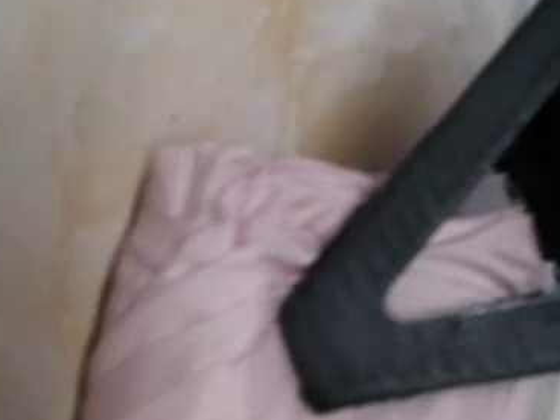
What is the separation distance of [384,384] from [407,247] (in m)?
0.020

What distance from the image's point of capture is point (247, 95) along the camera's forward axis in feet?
0.456

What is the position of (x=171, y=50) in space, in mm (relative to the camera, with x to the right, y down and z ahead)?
(-18, -26, 126)

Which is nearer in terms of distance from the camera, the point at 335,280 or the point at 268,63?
the point at 335,280

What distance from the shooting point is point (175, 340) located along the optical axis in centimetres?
10.3

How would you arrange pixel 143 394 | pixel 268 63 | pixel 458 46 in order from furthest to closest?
1. pixel 458 46
2. pixel 268 63
3. pixel 143 394

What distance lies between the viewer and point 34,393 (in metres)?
0.114

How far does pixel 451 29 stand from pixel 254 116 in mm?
68

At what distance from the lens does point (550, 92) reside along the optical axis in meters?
0.114

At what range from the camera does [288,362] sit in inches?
4.21

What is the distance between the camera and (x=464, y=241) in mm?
121

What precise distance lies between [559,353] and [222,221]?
2.02 inches

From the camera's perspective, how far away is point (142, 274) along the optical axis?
110mm

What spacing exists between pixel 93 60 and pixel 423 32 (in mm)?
88

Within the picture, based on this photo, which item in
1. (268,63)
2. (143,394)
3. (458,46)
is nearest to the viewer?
(143,394)

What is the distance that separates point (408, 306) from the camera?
11.2cm

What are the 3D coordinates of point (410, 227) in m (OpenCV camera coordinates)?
(0.019, 0.002, 0.111)

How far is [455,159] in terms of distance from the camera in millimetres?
114

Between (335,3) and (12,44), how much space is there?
0.071 meters

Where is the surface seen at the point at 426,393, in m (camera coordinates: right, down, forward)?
(0.021, 0.026, 0.107)

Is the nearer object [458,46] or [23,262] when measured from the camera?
[23,262]

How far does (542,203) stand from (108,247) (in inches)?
3.10

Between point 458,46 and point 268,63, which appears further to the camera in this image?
point 458,46
